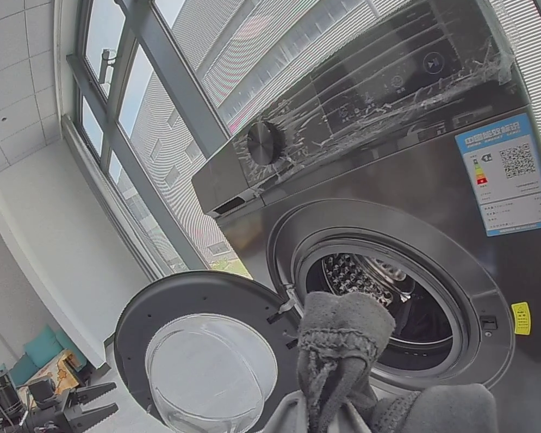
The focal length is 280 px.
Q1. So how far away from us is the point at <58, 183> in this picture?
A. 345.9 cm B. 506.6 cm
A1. A.

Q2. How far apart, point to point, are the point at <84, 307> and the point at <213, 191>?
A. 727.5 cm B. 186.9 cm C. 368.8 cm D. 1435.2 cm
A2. C.

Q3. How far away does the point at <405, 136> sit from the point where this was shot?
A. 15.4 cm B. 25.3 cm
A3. B.

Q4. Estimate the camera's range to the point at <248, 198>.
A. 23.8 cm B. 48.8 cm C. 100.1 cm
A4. B.

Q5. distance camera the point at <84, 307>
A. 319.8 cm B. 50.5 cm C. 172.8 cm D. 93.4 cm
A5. A.

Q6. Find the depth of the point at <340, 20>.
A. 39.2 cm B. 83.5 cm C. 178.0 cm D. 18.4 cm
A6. B.

